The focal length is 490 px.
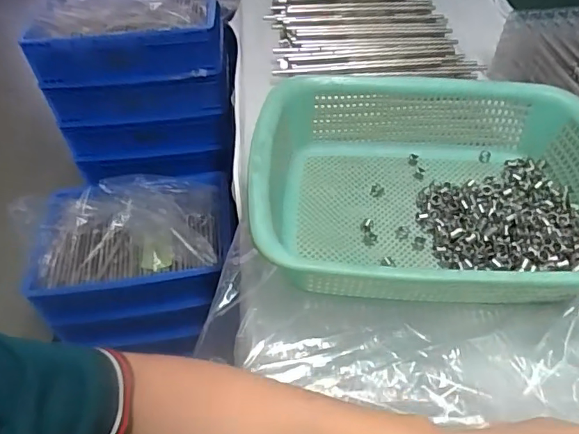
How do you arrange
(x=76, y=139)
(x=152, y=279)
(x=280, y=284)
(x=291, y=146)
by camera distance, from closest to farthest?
(x=280, y=284) < (x=291, y=146) < (x=152, y=279) < (x=76, y=139)

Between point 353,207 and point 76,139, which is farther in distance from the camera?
point 76,139

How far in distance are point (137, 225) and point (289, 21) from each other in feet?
1.89

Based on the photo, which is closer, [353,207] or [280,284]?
[280,284]

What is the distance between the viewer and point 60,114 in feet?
3.78

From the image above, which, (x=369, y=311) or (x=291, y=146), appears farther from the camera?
(x=291, y=146)

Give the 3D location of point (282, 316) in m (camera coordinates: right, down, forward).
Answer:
(-0.005, 0.076, 0.377)

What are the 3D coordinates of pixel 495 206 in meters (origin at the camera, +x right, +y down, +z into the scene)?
(0.185, -0.009, 0.434)

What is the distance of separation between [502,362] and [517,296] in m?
0.06

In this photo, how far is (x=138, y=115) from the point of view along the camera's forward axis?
3.828ft

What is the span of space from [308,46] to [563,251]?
40.5 centimetres

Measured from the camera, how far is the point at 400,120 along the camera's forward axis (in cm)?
48.5

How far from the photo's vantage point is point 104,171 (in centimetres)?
125.8

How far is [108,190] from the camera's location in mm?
1092

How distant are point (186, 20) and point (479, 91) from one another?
0.79 metres

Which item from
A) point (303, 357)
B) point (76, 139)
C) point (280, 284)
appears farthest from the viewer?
point (76, 139)

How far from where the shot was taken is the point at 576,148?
43.2 centimetres

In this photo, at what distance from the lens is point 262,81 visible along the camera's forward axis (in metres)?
0.64

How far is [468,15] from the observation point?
80.3 cm

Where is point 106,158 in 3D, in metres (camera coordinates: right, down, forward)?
(-0.450, -0.145, 1.236)

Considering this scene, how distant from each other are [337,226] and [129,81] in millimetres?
835

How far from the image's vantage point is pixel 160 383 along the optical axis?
0.31 metres

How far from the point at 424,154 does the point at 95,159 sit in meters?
0.96
